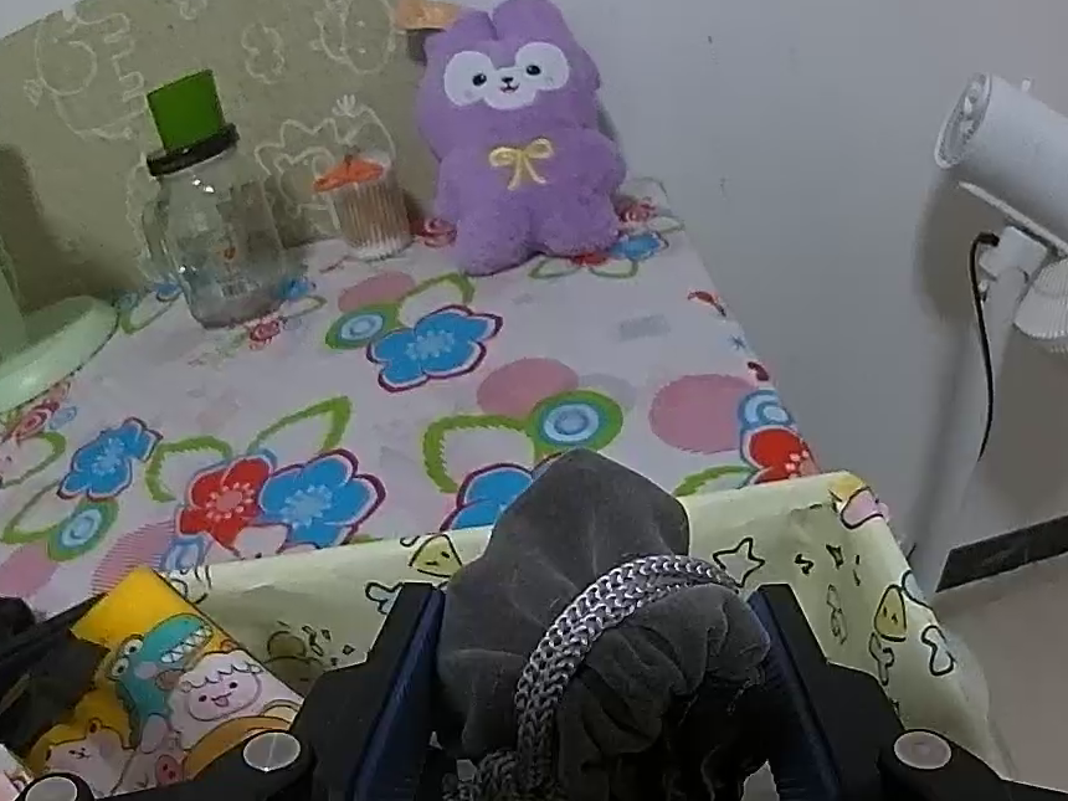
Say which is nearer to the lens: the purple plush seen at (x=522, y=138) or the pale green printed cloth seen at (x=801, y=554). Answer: The nearer one is the pale green printed cloth.
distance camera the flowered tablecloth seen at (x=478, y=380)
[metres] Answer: I'd say 0.42 m.
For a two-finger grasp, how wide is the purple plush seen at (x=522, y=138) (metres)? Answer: Somewhere near 0.13 m.
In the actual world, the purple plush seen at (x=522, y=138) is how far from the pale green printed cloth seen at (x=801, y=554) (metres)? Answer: About 0.40 m.
